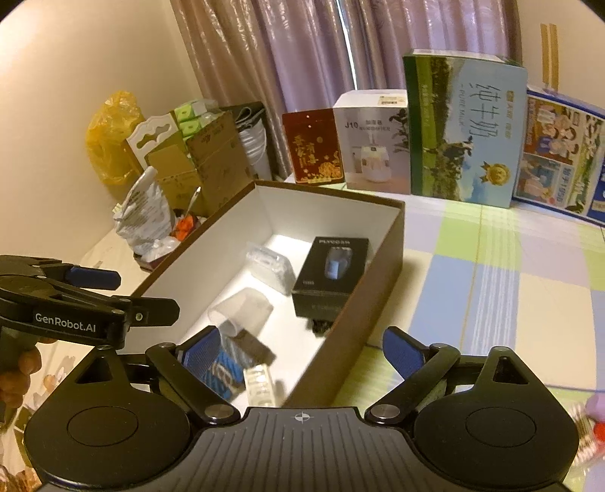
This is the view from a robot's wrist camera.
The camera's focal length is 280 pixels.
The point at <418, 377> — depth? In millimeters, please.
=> 71 millimeters.
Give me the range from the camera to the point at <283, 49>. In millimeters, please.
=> 1150 millimeters.
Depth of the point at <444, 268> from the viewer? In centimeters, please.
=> 37.4 centimeters.
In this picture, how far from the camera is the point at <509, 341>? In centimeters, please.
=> 27.1 centimeters.
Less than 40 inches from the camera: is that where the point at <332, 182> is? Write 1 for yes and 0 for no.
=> 1
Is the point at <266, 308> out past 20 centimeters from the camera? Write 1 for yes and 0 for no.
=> 1
